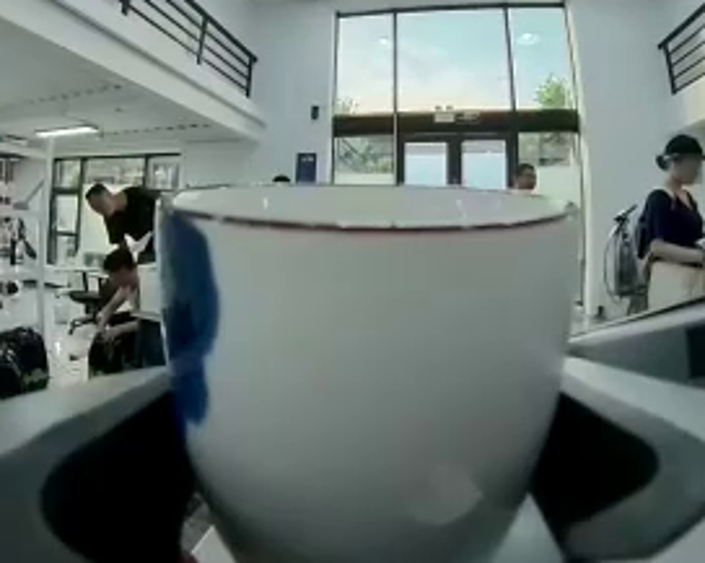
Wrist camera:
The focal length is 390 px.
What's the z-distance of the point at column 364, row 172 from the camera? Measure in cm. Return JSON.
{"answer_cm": 533.5}
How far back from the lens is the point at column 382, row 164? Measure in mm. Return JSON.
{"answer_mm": 5273}
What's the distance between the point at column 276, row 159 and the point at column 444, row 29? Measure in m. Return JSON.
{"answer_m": 3.162}
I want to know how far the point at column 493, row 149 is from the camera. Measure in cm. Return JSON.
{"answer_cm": 496.5}
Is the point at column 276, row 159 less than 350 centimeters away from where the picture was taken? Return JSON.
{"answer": false}
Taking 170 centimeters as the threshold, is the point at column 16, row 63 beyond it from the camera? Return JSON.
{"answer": true}
